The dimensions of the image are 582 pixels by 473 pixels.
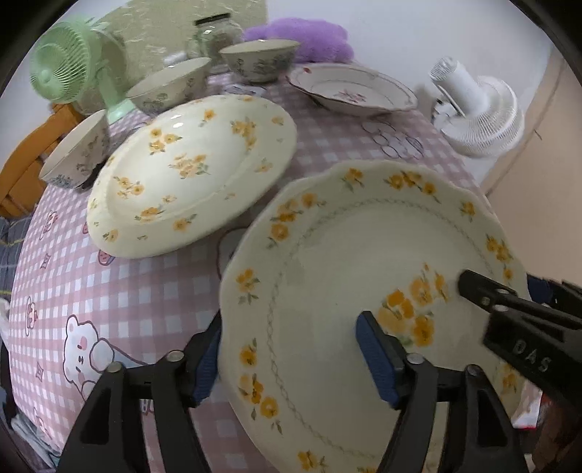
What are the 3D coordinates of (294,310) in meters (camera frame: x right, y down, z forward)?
(0.001, 0.031, 0.122)

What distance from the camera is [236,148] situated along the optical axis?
0.604ft

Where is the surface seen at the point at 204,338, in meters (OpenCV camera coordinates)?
(-0.038, 0.036, 0.086)

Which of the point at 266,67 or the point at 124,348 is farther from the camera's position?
the point at 266,67

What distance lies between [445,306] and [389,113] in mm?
253

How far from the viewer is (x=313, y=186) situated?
12.9cm

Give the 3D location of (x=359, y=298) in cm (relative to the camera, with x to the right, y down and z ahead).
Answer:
(4.0, 2.7, 13.0)

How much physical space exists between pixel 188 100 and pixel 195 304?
251 millimetres

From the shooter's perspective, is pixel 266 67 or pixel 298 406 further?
pixel 266 67

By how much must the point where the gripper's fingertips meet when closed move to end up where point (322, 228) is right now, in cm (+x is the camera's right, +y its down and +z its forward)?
(1.8, -5.0, 0.6)

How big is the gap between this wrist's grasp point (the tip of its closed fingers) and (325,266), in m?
0.03

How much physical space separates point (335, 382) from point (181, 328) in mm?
101

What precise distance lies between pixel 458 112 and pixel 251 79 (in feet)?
1.66

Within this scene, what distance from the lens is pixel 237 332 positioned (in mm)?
97

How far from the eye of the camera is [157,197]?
16.7cm

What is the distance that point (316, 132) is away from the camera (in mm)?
209

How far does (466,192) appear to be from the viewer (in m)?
0.13

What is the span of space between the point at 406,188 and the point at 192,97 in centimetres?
27.1

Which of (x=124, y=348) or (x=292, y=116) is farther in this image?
(x=292, y=116)

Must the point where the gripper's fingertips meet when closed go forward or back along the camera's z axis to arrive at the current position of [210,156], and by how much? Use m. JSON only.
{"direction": "forward", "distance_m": 0.056}

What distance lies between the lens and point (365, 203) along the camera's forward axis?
5.63 inches

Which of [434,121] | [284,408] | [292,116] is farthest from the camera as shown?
[434,121]

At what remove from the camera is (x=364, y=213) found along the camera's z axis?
14.3 cm

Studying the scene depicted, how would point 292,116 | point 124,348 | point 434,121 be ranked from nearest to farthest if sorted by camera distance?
point 124,348, point 292,116, point 434,121

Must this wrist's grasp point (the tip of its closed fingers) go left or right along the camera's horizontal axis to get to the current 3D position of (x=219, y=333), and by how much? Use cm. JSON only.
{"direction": "left", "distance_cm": 3.3}

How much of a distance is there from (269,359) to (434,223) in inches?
5.63

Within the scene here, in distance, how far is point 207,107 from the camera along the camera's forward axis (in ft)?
0.64
